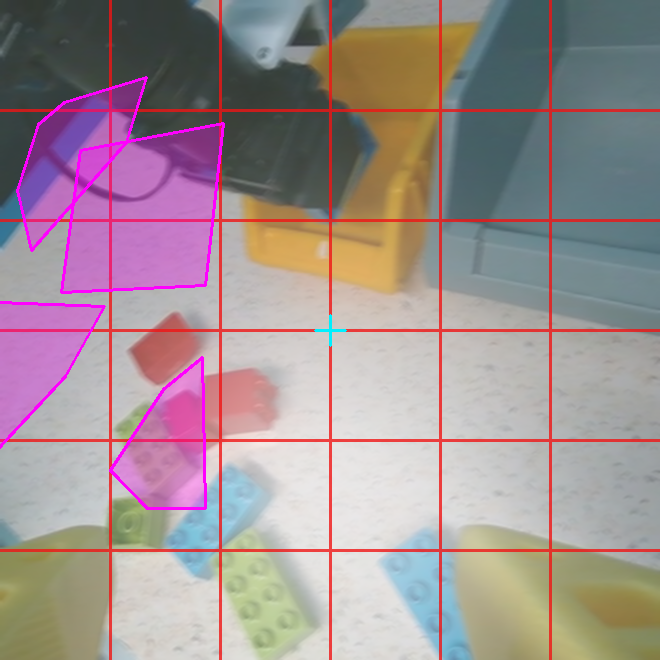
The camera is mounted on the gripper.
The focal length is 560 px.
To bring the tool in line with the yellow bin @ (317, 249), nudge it right.
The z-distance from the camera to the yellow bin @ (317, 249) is 372 millimeters.
